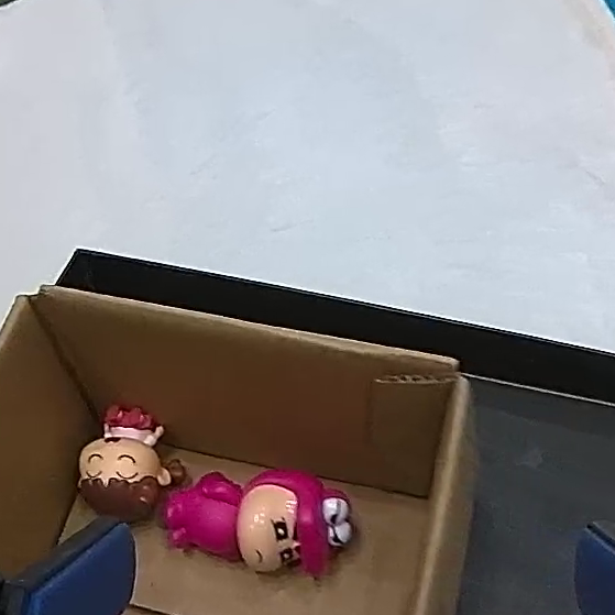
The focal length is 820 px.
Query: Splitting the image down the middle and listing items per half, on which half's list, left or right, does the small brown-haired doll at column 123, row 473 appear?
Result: left
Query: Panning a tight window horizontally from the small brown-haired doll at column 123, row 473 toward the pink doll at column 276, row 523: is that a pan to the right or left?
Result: right
